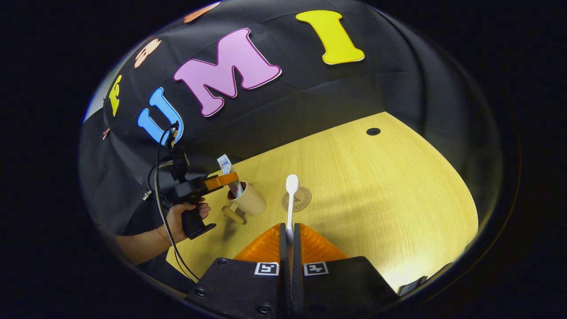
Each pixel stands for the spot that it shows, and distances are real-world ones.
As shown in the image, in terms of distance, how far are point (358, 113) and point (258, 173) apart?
19.43 inches

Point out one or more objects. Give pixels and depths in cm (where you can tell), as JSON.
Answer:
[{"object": "cup", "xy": [248, 200], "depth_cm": 34.9}, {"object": "toothbrush", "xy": [291, 200]}]

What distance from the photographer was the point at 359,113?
493mm

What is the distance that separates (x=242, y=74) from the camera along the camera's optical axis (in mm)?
382

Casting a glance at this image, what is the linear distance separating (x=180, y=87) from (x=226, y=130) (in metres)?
0.32

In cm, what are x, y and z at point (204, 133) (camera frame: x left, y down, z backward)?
(36.0, -15.3, -55.4)

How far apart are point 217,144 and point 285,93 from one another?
40.3 centimetres

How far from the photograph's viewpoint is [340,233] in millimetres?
233

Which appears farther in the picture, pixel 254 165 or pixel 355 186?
pixel 254 165

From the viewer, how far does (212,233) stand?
0.39 m

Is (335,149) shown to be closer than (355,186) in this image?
No

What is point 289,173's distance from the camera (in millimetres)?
465

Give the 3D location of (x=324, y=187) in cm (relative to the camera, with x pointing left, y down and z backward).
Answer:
(-10.4, 7.0, -35.0)

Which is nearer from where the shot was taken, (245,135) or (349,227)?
(349,227)

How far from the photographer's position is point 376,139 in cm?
38.4

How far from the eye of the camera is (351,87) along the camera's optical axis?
16.02 inches

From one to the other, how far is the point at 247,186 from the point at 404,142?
0.48 meters

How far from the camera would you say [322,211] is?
0.30 m
